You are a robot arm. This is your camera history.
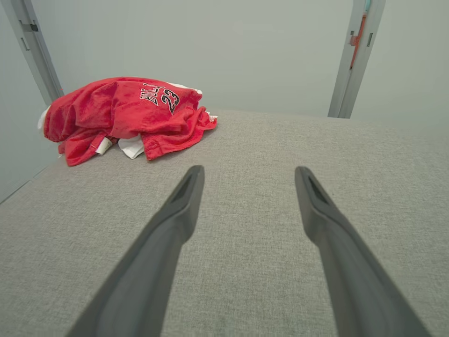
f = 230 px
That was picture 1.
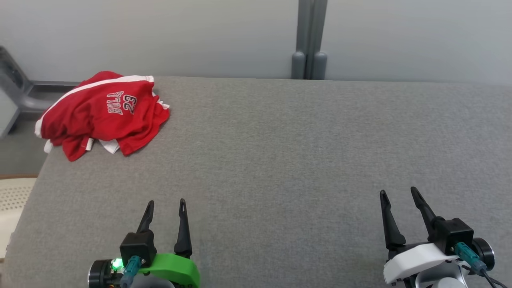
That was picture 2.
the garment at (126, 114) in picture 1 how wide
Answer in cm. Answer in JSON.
{"result_cm": 12}
